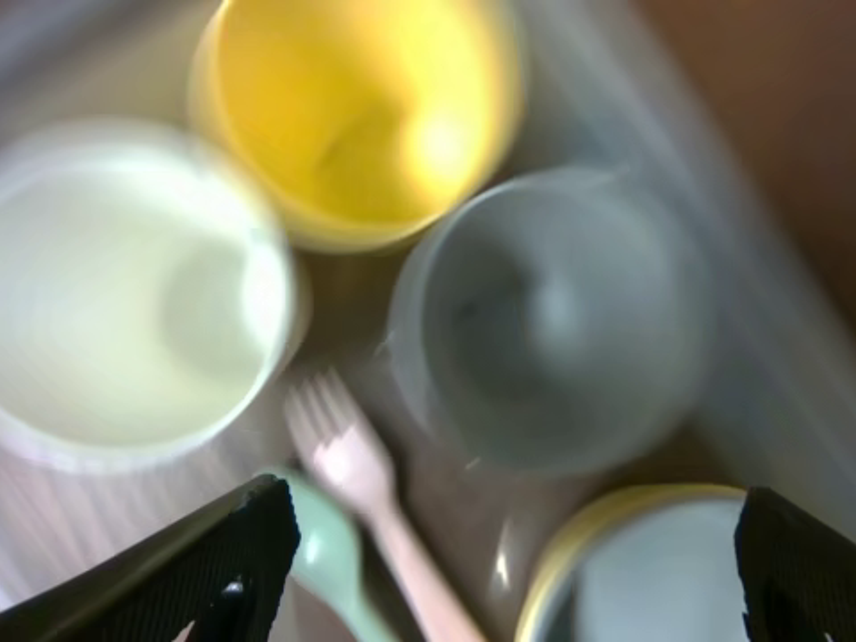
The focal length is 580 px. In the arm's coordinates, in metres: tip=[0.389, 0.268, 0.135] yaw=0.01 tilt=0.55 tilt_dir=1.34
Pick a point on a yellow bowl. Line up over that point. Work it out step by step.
Yellow bowl: pixel (348, 86)
Spot straight below the gripper: (458, 437)
Gap right in the image ≈ -0.040 m
Gap up in the image ≈ 0.116 m
Image right, in the arm's axes = (cos(yaw), sin(yaw)) = (cos(0.01), sin(0.01)) = (1.000, 0.010)
Image up, in the arm's axes = (-sin(yaw), cos(yaw)) = (-0.010, 1.000)
Move = gap right × image right + gap up × image up = -0.040 × (1.000, 0.010) + 0.116 × (-0.010, 1.000) = (-0.041, 0.116) m
New position = tip + move = (0.389, 0.268) + (-0.041, 0.116) = (0.348, 0.384) m
Length of the move = √((-0.041)² + 0.116²) = 0.123 m
Lined up already (within 0.02 m)? 0.123 ≥ 0.02, so no
